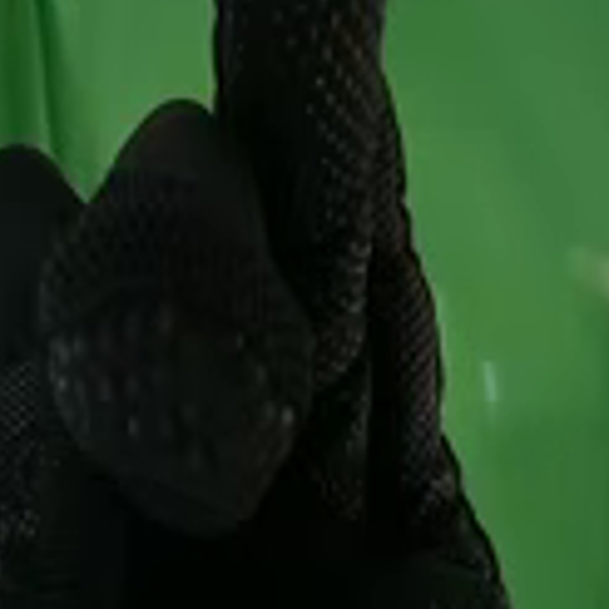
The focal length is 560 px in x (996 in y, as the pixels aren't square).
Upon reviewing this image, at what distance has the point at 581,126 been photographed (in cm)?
123.6

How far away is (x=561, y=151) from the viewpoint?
1239 mm

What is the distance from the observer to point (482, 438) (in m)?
1.308

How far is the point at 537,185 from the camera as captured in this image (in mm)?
1244

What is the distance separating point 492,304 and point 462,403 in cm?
13.9

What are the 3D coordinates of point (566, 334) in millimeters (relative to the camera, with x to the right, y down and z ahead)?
(571, 34, 1300)

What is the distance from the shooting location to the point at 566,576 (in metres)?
1.379

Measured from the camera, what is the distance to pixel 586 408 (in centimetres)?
133.1

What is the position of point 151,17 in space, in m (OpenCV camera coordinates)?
(-0.348, -0.365, 1.216)

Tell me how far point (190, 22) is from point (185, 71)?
6.3 cm

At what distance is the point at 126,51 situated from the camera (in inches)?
48.15

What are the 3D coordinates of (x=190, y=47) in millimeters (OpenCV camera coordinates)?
(-259, -328, 1231)

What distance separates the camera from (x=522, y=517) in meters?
1.348

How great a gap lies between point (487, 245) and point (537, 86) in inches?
8.31

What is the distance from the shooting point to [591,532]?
1371 mm
